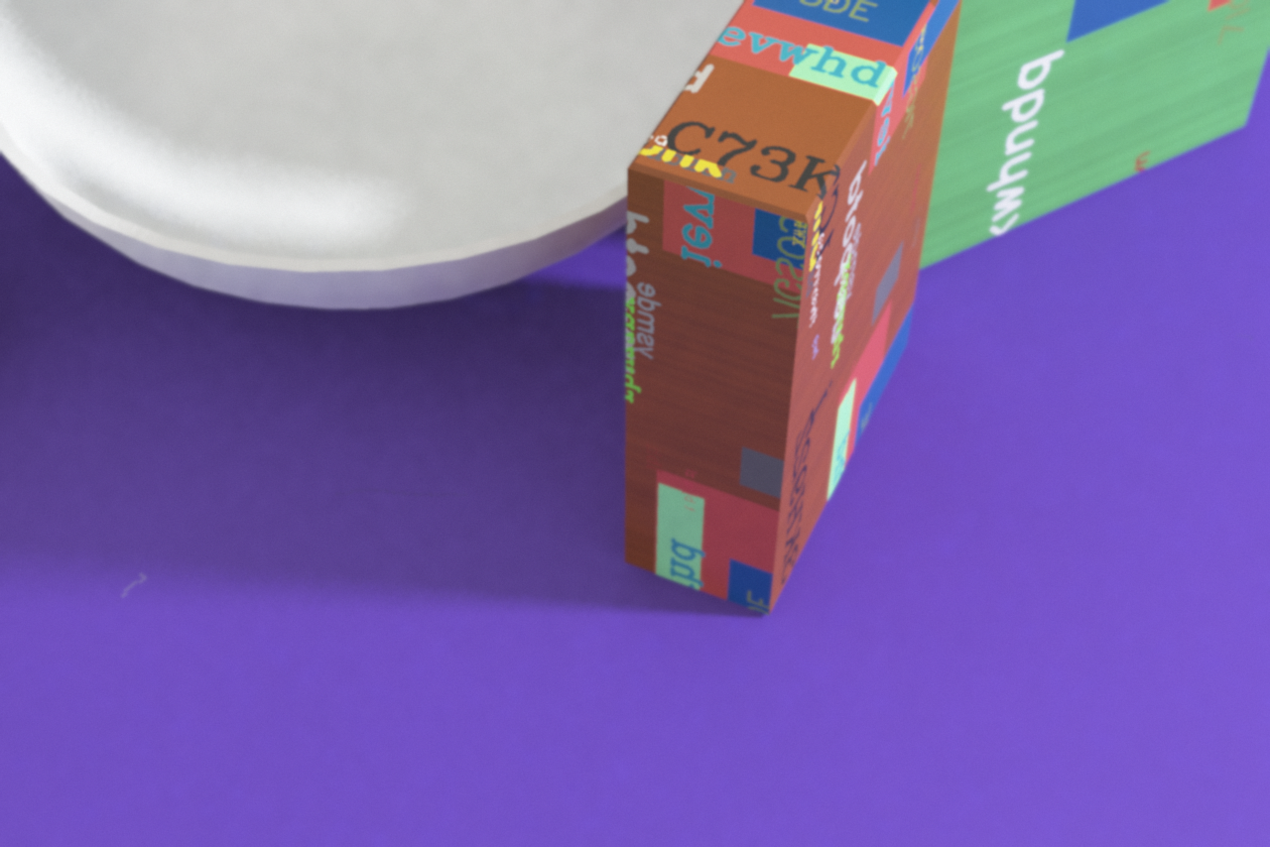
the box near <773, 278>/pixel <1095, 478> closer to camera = The box near <773, 278>.
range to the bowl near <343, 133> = 42.9 cm.
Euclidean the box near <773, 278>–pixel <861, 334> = 5.8 cm.
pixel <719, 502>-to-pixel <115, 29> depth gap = 9.9 cm.
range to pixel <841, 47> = 30.4 cm.
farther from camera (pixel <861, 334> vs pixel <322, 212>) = Pixel <322, 212>.
